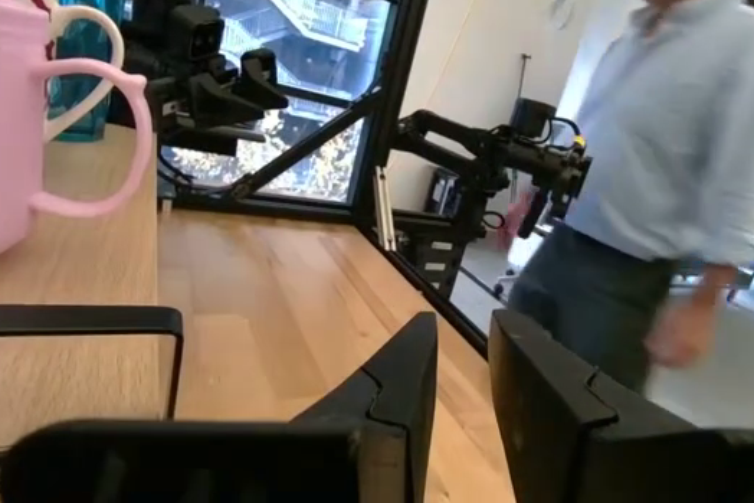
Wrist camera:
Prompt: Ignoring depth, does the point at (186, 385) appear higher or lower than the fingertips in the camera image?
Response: lower

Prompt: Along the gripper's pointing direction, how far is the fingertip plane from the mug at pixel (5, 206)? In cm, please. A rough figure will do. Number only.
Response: 6

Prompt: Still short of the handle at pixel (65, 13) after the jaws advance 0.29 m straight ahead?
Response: no

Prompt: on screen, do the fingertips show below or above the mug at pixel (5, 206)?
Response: below

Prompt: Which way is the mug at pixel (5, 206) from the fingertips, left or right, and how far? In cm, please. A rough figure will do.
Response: left: 16

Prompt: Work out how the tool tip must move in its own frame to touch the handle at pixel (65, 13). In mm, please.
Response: left: 187, then up: 87, then forward: 158

